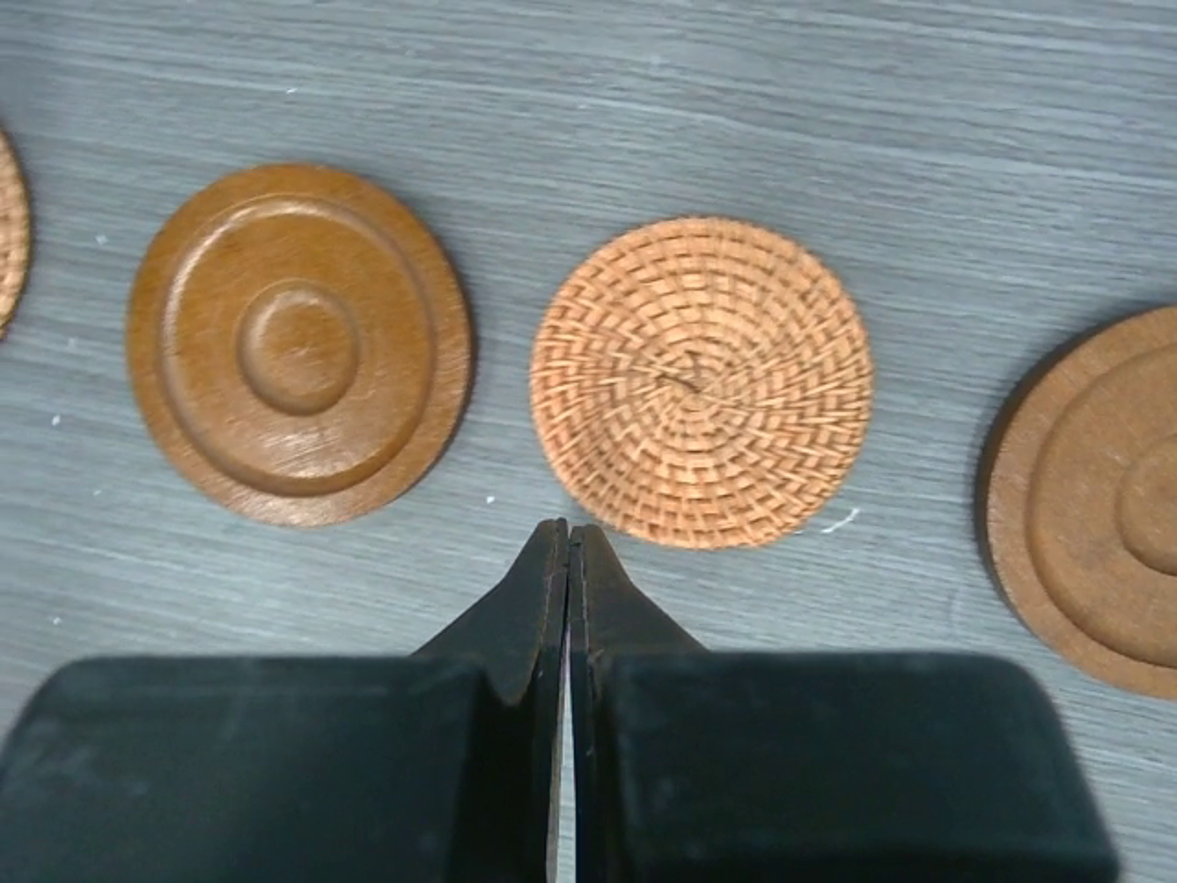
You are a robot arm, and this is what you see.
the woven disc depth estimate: 210 mm
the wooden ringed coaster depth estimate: 223 mm
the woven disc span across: 99 mm
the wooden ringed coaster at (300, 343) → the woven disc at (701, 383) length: 123 mm
